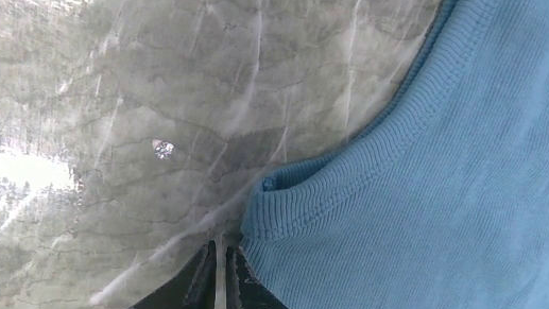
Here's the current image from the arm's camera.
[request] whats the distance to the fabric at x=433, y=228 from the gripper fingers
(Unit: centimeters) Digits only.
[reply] 9.6
